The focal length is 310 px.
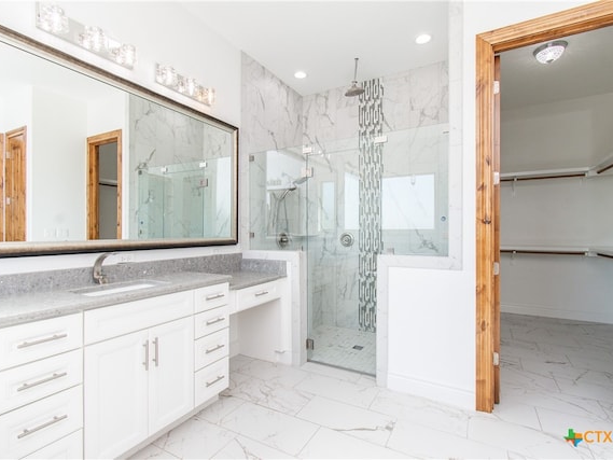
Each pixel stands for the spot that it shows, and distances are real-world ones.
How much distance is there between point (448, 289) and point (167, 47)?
2.76 m

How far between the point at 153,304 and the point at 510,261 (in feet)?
15.2

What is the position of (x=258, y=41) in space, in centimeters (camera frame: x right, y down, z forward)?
(-46, -178, 291)

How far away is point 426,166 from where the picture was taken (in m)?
2.52

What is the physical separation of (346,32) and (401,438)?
316 cm

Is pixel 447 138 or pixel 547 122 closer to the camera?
pixel 447 138

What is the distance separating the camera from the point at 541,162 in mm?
4157

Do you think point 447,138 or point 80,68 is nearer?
point 80,68

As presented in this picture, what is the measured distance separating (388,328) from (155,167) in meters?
2.16

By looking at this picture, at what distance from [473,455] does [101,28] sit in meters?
3.32

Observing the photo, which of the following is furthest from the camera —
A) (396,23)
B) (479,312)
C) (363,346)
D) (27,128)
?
(363,346)

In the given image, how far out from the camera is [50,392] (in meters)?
1.27

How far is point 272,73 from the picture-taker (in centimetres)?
349

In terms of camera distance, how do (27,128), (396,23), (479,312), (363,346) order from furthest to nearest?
(363,346) → (396,23) → (479,312) → (27,128)

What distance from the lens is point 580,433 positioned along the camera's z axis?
5.83 ft

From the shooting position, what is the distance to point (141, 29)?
7.24ft

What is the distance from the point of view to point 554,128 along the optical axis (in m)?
4.07

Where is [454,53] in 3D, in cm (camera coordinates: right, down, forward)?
(101, -121, 207)

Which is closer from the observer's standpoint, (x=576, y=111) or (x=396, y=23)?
(x=396, y=23)

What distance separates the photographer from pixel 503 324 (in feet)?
12.5

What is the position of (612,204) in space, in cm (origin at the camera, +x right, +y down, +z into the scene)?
(385, -32, 378)

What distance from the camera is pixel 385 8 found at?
2.45 metres

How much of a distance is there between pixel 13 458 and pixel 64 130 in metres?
1.62
